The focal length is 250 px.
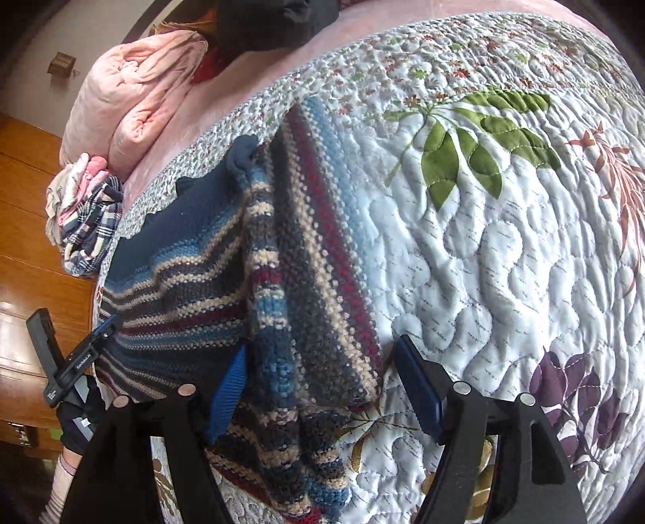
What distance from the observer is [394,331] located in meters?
0.112

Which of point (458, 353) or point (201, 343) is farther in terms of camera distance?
point (201, 343)

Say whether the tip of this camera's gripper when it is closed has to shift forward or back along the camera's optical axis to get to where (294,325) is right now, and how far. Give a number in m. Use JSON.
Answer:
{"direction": "back", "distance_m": 0.026}

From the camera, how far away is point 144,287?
0.204 m

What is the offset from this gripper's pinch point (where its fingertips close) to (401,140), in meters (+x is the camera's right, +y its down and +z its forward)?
(0.047, -0.118, 0.001)

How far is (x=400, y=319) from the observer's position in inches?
4.38

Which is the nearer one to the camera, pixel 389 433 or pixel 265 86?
pixel 389 433

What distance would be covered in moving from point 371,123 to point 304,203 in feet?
0.300

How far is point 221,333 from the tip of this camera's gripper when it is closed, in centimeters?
6.5

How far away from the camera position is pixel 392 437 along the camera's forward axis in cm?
9.9

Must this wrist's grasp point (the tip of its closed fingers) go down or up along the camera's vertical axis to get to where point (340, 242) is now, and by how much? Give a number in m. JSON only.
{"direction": "up", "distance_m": 0.050}

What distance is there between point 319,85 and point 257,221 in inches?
6.89

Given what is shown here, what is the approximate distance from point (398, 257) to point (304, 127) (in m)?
0.087

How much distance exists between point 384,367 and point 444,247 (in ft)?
0.210

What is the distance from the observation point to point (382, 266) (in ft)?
0.399

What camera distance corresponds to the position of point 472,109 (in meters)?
0.107

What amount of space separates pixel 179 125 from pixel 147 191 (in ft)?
0.654

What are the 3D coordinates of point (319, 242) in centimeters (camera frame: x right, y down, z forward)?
(-0.2, -1.3, 10.5)

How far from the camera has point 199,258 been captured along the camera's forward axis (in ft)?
0.541

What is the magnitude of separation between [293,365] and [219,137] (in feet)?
1.033

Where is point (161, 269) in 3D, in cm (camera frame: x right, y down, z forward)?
(-13.6, -0.4, 17.6)

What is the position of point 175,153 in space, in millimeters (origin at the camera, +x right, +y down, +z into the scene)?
(-292, -239, 383)

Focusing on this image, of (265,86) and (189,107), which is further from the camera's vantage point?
(189,107)

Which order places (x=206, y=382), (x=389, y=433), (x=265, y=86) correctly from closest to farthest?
(x=206, y=382)
(x=389, y=433)
(x=265, y=86)

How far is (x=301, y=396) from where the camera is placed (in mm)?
96

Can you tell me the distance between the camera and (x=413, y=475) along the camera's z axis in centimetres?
8.6

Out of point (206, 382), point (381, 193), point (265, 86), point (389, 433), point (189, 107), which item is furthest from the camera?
point (189, 107)
